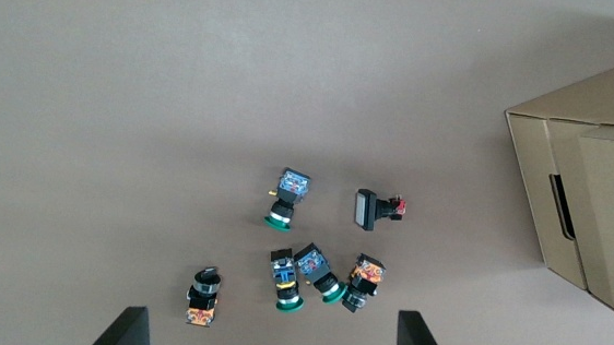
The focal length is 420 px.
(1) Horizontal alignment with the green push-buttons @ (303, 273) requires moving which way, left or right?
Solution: Right.
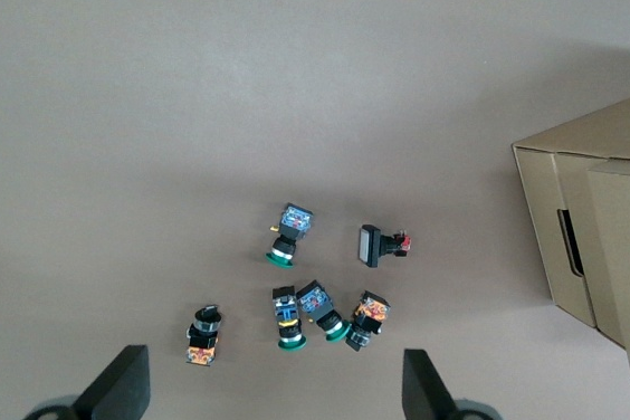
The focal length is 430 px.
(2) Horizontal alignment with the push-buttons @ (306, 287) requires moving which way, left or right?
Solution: Right.
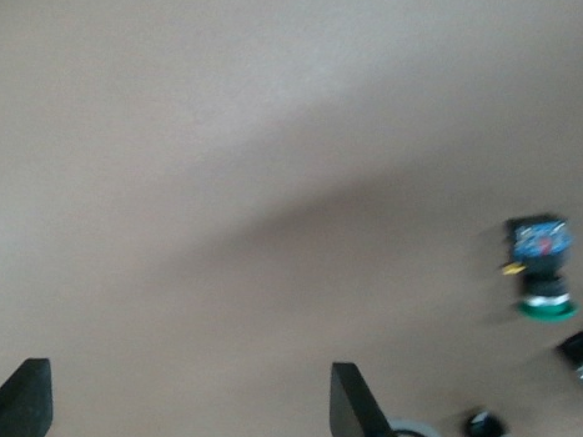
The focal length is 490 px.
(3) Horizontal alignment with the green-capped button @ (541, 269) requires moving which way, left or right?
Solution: Right.
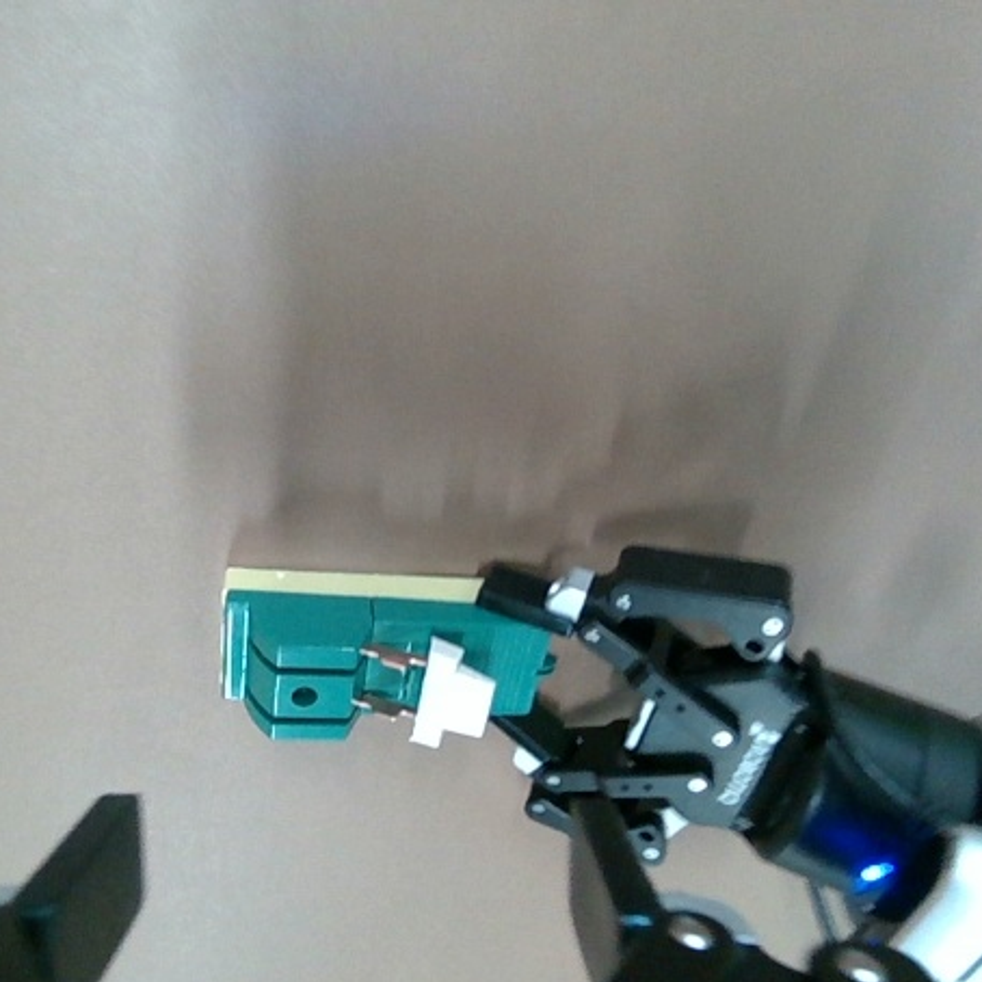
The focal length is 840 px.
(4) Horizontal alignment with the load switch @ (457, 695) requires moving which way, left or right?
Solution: Right.
